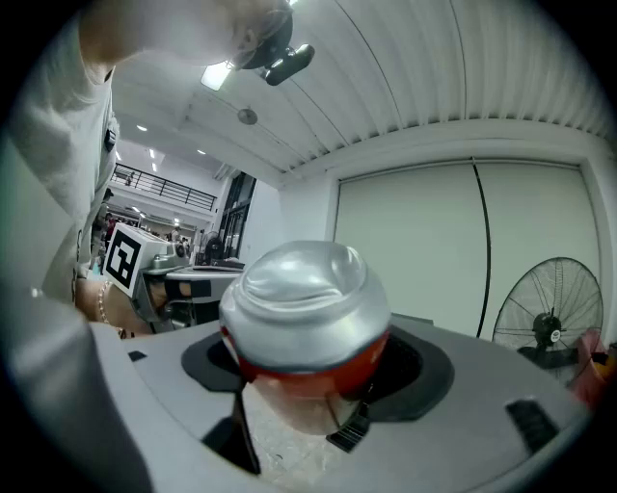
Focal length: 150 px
Operator: Quick one: depth of the spot at pixel (362, 191)? Report lengths in cm.
Robot: 183
Operator: I need the actual distance from the spot at pixel (362, 191) to the spot at pixel (250, 239), not the on-screen one. Report lengths in cm.
Robot: 249
Operator: please estimate depth for the spot at pixel (305, 217)
Report lengths in cm.
Robot: 216
Operator: Camera-to-spot at pixel (250, 239) range? Report lengths in cm.
Robot: 312
Operator: Distance of the spot at pixel (404, 133) from the lens? Report lengths in cm.
Robot: 125
Operator: In this picture, how far from the camera is the spot at pixel (350, 233)? Report lengths in cm.
Robot: 185
Operator: distance between the spot at pixel (374, 144) and the spot at pixel (305, 217)? Report lengths in cm.
Robot: 135
